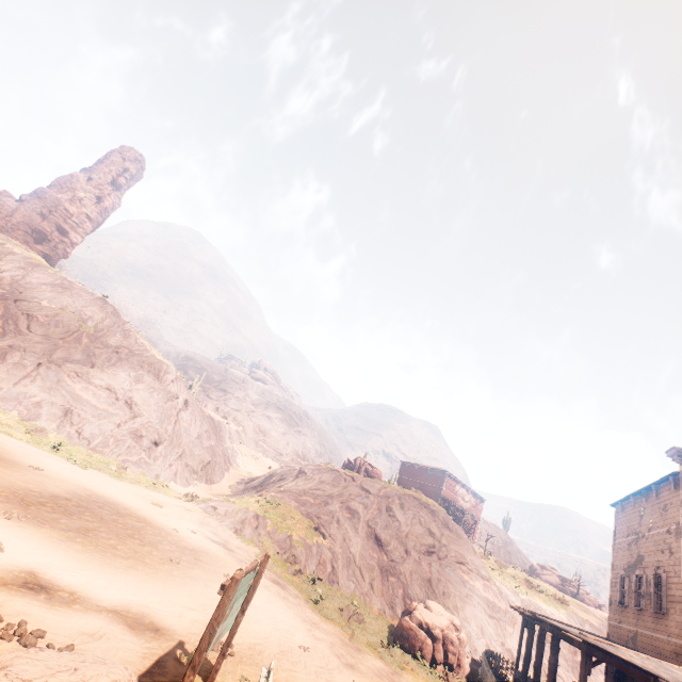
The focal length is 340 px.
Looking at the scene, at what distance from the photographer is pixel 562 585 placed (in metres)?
52.3

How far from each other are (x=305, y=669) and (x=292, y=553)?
39.7 feet

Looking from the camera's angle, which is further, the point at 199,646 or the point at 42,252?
the point at 42,252

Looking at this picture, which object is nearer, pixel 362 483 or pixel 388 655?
pixel 388 655

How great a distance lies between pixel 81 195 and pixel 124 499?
56.8 meters

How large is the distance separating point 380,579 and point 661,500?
16209 millimetres

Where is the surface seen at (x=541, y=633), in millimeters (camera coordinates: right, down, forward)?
(8900, 12961, 15109)

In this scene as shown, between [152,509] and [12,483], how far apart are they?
7603mm

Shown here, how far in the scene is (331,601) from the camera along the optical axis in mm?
17234

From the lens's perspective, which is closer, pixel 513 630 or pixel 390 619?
pixel 390 619

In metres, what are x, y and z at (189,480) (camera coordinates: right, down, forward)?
(-13.42, 12.29, 30.12)

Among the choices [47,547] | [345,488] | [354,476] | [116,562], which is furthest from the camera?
[354,476]

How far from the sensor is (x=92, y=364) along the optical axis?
28.9 meters

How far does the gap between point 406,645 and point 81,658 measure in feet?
54.5

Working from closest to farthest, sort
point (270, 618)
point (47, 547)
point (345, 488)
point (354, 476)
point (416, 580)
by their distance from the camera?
1. point (47, 547)
2. point (270, 618)
3. point (416, 580)
4. point (345, 488)
5. point (354, 476)

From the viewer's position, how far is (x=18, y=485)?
12.2 m

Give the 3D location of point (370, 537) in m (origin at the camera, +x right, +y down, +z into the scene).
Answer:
(2.17, 14.59, 25.30)

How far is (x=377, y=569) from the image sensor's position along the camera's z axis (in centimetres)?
2306

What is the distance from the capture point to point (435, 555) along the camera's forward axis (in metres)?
25.5

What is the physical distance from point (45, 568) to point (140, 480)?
19.5 m

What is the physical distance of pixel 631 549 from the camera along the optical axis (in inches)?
690

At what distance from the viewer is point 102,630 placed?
661 cm

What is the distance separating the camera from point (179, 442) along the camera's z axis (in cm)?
3169
